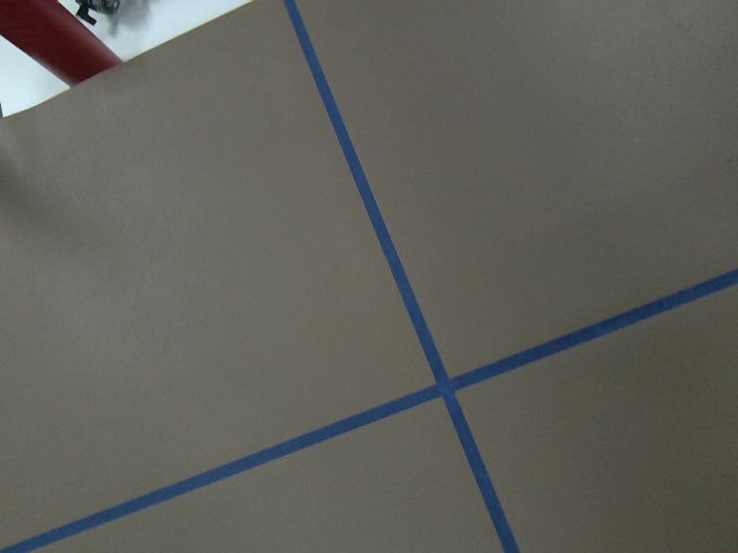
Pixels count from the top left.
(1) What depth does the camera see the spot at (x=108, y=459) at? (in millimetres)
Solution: Roughly 440 millimetres from the viewpoint.
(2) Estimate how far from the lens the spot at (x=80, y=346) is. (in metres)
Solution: Roughly 0.466 metres from the viewpoint.
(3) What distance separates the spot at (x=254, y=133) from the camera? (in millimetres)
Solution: Depth: 475 millimetres.
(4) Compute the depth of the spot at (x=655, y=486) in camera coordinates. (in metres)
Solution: That's 0.362 metres.
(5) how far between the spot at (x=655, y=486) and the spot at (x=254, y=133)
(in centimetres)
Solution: ~41.7 centimetres
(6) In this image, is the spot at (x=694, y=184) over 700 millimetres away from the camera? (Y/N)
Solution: N.
